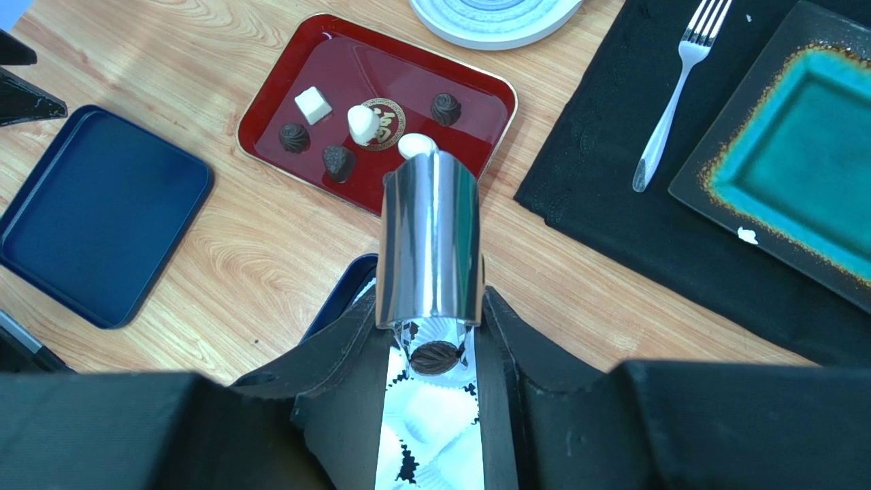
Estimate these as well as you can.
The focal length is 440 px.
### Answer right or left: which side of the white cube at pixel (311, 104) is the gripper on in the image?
right

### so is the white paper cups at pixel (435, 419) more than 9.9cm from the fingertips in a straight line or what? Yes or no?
yes

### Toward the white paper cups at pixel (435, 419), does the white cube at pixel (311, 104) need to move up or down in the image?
down

